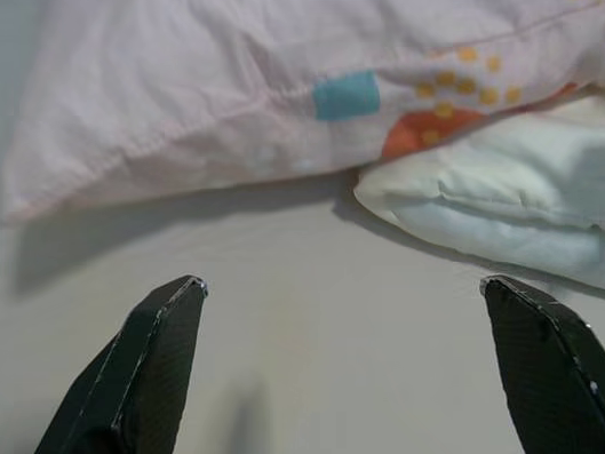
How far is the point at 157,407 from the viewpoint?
78 millimetres

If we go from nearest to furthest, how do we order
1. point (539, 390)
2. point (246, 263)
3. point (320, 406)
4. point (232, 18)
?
point (539, 390) < point (232, 18) < point (320, 406) < point (246, 263)

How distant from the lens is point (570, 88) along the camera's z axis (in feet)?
0.949

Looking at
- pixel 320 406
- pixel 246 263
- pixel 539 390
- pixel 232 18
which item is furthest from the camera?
pixel 246 263

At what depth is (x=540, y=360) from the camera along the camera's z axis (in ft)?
0.266

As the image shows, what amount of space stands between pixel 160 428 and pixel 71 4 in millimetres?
222

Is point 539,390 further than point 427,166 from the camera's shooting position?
No

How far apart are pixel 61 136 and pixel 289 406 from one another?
0.600 ft

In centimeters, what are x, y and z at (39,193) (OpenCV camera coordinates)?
(-11.6, -1.5, 20.6)

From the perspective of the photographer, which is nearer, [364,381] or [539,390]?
[539,390]

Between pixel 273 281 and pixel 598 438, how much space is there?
0.244 m

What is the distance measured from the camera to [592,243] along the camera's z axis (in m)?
0.277

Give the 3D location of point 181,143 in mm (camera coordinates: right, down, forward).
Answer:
(-58, -40, 227)

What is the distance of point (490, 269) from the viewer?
304mm

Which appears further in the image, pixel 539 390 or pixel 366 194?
pixel 366 194

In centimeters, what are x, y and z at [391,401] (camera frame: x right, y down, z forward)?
(5.2, 10.1, 26.4)

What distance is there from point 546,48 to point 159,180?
222 mm

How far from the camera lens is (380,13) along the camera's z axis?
9.31 inches

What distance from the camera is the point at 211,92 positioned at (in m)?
0.225

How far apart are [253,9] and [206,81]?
0.041 meters

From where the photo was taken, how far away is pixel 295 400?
26.6cm

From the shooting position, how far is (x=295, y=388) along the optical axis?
26.9cm
